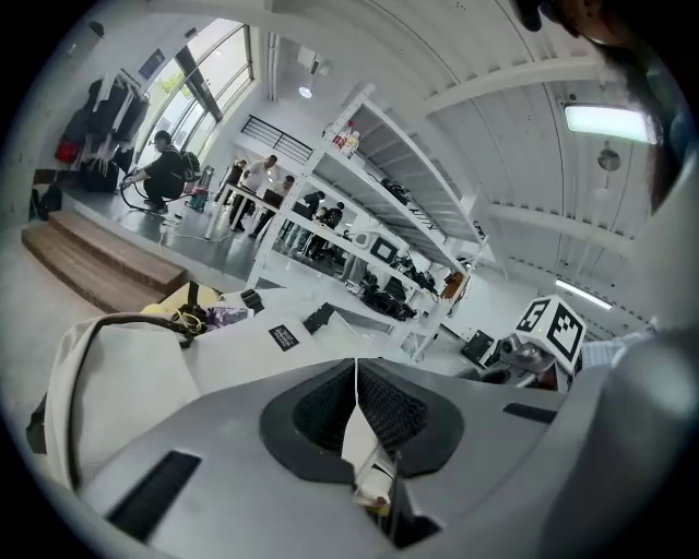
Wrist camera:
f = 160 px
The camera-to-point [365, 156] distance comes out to one hundred thirty-eight centimetres.
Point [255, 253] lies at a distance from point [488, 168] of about three hundred fifty-three centimetres.
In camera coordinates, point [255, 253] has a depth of two hundred sixteen centimetres.
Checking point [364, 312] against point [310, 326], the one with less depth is point [310, 326].
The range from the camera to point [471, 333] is four hundred forty-six centimetres.
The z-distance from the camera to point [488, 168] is one hundred sixty-four centimetres.
